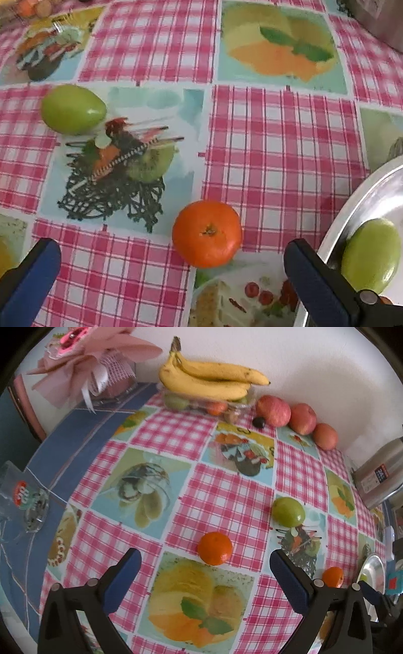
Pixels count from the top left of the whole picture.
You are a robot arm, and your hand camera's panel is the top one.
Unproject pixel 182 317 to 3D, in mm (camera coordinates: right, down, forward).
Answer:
(-10, 96, 146)

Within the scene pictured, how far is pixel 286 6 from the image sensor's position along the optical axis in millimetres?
240

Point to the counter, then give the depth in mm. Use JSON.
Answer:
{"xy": [155, 40], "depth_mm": 225}

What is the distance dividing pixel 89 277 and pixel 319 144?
0.187m

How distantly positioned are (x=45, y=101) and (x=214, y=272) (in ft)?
0.561

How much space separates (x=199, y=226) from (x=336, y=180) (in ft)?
0.348

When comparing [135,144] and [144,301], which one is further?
[135,144]

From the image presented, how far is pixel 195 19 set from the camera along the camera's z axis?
0.233 m

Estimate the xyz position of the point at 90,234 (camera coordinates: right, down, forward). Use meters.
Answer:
(-0.075, 0.049, 0.167)

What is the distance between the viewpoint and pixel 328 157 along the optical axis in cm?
17.9

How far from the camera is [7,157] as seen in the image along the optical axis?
0.631 ft

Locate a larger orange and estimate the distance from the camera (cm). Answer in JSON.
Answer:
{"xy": [206, 234], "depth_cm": 13.4}

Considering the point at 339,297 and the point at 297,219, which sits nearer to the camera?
the point at 339,297

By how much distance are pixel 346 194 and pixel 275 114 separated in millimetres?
79

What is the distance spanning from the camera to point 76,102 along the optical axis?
171 mm

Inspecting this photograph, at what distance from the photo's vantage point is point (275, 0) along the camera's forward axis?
245 millimetres

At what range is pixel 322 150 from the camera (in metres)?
0.182

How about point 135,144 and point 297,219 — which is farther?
point 135,144

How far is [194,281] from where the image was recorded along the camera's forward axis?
0.507 feet
